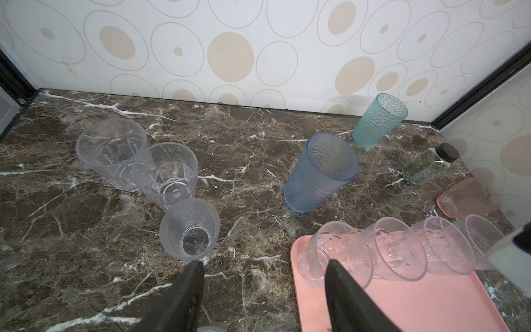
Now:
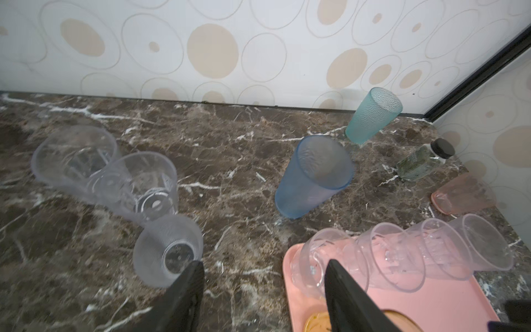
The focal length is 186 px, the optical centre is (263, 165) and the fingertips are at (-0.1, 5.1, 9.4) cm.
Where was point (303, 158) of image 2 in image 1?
[312, 155]
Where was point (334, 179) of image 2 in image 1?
[341, 174]
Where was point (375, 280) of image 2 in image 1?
[380, 271]
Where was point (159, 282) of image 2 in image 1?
[181, 256]
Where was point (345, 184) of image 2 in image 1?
[351, 177]
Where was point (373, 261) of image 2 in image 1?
[378, 254]
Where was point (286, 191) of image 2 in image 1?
[295, 185]
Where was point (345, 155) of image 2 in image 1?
[352, 153]
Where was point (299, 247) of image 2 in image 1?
[306, 241]
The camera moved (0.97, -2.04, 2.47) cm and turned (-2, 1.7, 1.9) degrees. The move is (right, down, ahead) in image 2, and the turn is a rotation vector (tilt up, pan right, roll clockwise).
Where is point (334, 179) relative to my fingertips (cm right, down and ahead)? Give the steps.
In image 1: (341, 174)
Lens distortion: small
Corrected for the turn = (341, 174) rotated by (2, -1.7, -1.9) degrees = (335, 165)
Parallax in y = 165 − 179 = -14 px
Pixels from centre = 165 − 165 = 0 px
Depth = (focal length × move down − pixels from centre × move ahead) / parallax = (186 × (-2.04) − 0 × 2.47) / (-14) = (-379.44 − 0) / (-14) = -379.44 / (-14) = 27.1 cm
Right of the camera ≈ 10.4 cm
Down from the camera ≈ 1.8 cm
Offset = (right, down, depth) − fingertips = (10.4, 1.8, 27.1) − (-0.1, 5.1, 9.4) = (10.5, -3.3, 17.7) cm
Is that point where the fingertips would close? no
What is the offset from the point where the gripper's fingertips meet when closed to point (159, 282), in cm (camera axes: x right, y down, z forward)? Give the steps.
In image 1: (181, 256)
Lens distortion: small
Corrected for the turn = (181, 256) rotated by (2, -1.7, -1.9) degrees = (179, 252)
Parallax in y = 252 − 282 = -30 px
Pixels from centre = 252 − 165 = 87 px
Depth = (focal length × move down − pixels from centre × move ahead) / parallax = (186 × (-2.04) − 87 × 2.47) / (-30) = (-379.44 − 214.89) / (-30) = -594.33 / (-30) = 19.8 cm
Right of the camera ≈ -11.1 cm
Down from the camera ≈ 11.6 cm
Offset = (right, down, depth) − fingertips = (-11.1, 11.6, 19.8) − (-0.1, 5.1, 9.4) = (-11.0, 6.5, 10.4) cm
Is that point where the fingertips would close? no
